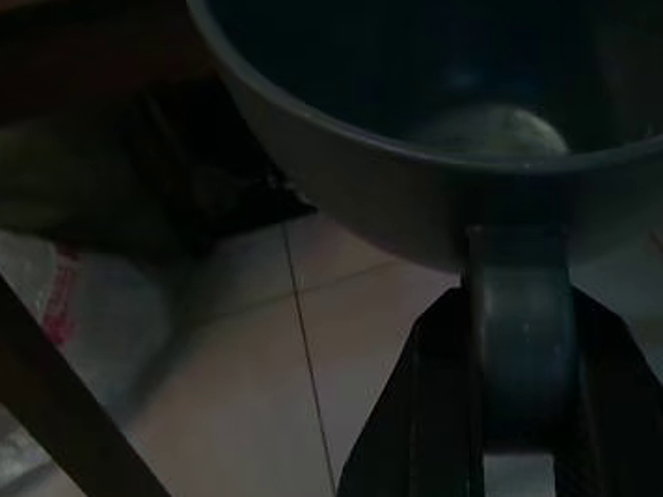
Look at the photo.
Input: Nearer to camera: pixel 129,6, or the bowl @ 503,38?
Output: bowl @ 503,38
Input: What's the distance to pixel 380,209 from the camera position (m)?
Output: 0.099
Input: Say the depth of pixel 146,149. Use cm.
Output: 115.5
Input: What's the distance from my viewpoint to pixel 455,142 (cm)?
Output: 15.8
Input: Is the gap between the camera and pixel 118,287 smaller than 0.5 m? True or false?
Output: false
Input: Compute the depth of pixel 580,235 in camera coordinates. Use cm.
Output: 9.3
